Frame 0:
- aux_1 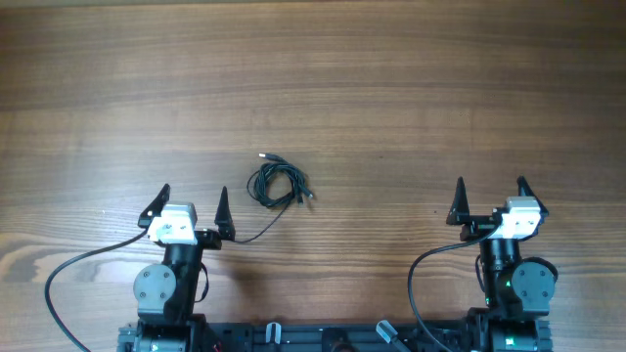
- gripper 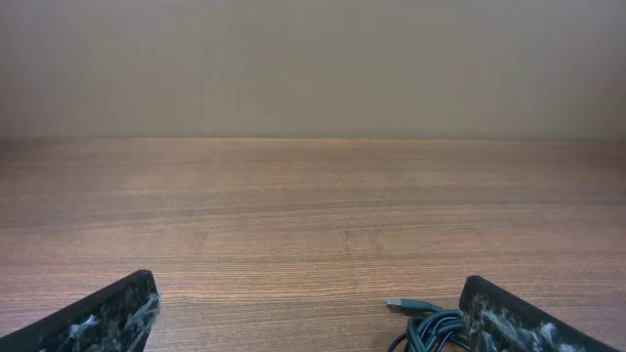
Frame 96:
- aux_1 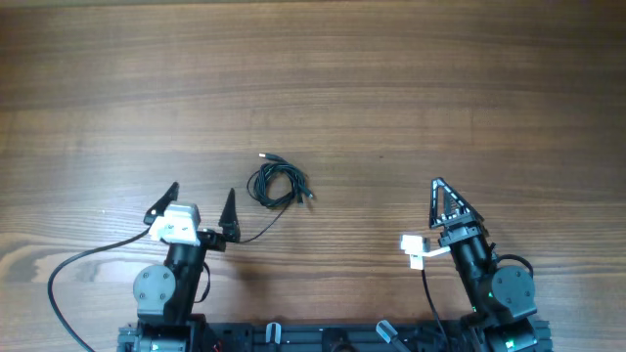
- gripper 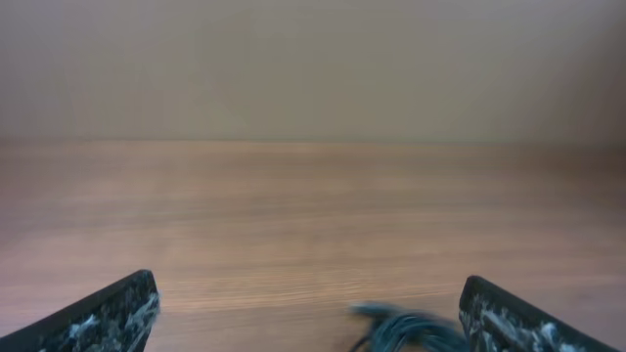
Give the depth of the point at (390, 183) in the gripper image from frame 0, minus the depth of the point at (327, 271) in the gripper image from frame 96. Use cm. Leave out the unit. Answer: 15
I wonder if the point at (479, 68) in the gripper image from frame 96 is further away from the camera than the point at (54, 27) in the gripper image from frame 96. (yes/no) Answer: yes
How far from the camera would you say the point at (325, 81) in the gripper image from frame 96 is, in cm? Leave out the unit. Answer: 59
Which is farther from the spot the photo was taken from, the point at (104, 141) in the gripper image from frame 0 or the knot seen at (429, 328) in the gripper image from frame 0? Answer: point at (104, 141) in the gripper image from frame 0
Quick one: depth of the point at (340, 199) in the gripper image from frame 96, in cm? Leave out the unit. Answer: 47
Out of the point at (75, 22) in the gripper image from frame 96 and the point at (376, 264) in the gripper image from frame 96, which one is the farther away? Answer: point at (75, 22) in the gripper image from frame 96
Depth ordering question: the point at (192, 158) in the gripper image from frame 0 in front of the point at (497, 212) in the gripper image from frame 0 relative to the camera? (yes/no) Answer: no
